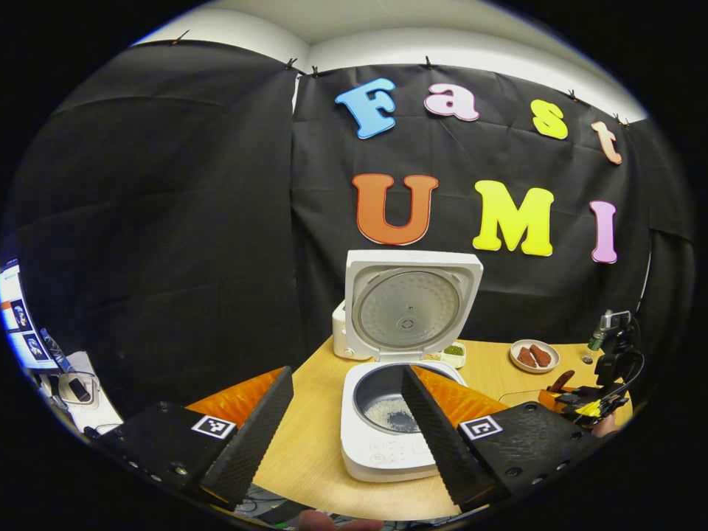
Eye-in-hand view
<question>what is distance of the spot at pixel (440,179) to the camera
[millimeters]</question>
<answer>761 mm</answer>
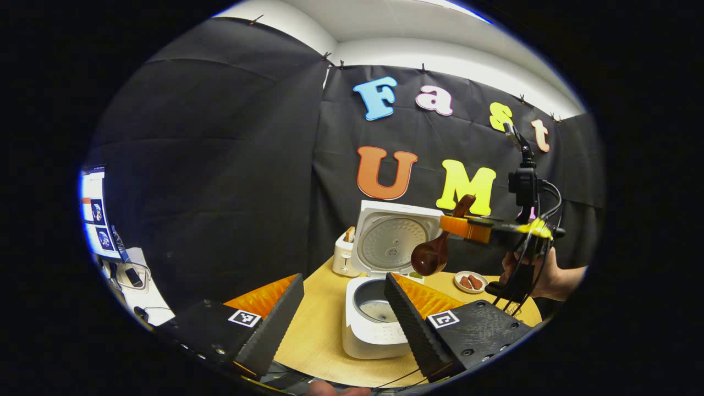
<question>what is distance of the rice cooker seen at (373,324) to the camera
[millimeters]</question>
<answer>249 mm</answer>
